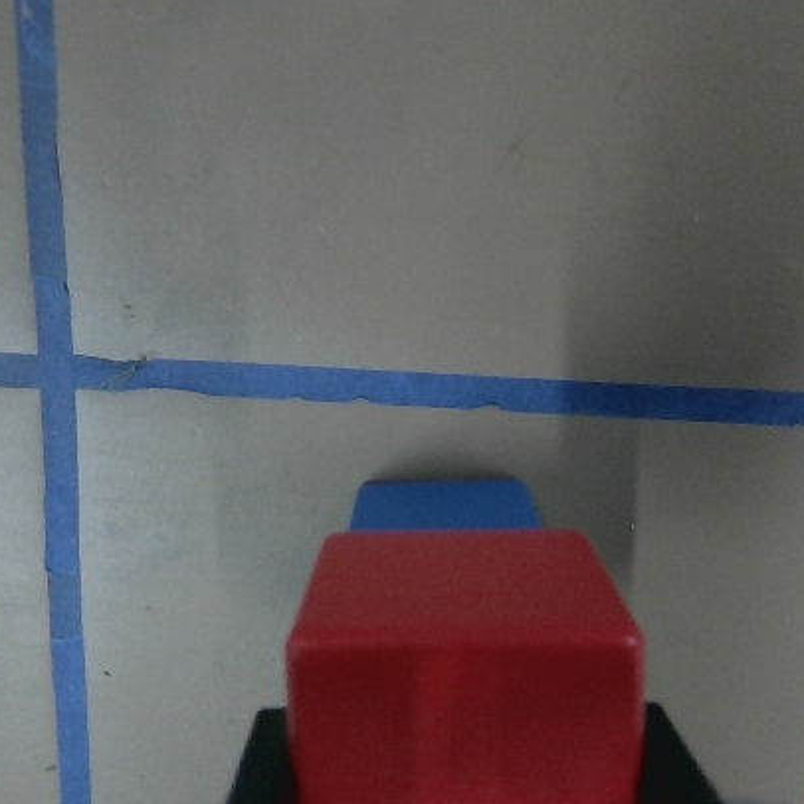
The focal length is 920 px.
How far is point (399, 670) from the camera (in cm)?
13.6
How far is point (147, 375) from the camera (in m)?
0.257
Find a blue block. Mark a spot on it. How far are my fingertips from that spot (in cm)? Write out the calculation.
Where the fingertips would meet: at (455, 755), depth ≈ 16.0 cm
Blue block: at (438, 505), depth ≈ 24.5 cm
Forward = object depth - fingertip depth = 24.5 - 16.0 = 8.5 cm
Right of the fingertips ≈ 0.2 cm
Down from the fingertips ≈ -3.6 cm
Straight-line distance = √(forward² + right² + down²) = √(8.5² + 0.2² + (-3.6)²) = 9.2 cm
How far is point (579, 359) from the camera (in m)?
0.251
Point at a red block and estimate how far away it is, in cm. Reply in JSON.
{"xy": [464, 709], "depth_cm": 13.7}
